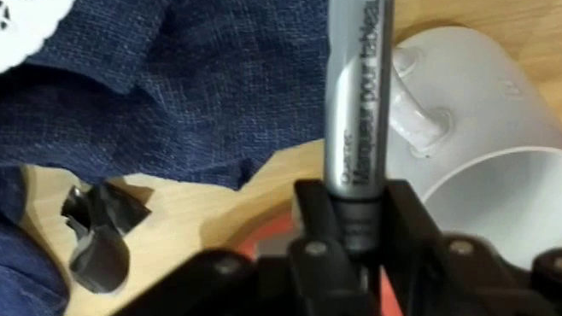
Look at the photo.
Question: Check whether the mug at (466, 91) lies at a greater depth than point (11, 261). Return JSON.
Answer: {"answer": false}

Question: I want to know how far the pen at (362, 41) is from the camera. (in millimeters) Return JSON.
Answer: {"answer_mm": 147}

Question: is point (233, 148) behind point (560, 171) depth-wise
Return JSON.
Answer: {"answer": true}

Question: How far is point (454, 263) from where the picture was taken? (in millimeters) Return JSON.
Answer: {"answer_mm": 124}

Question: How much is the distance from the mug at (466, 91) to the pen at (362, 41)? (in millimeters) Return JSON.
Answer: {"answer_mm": 184}

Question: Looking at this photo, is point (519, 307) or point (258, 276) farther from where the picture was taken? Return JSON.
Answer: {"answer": "point (258, 276)"}

